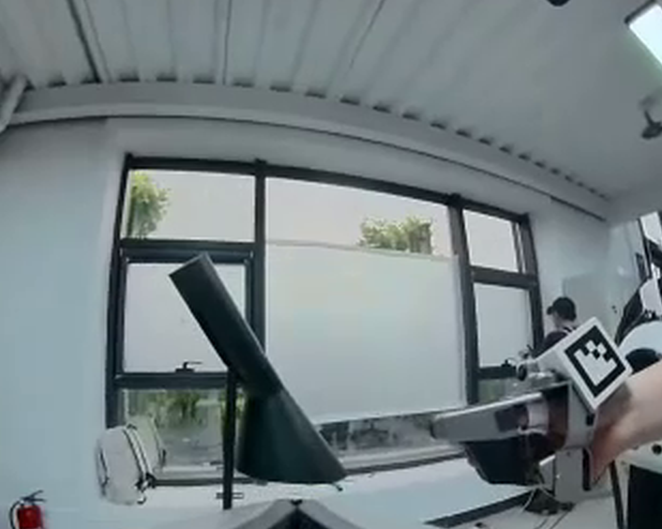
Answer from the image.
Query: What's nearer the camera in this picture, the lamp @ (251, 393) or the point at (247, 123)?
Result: the lamp @ (251, 393)
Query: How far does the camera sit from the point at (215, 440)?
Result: roughly 1.74 m
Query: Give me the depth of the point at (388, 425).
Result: roughly 2.08 m
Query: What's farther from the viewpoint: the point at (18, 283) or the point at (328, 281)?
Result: the point at (328, 281)
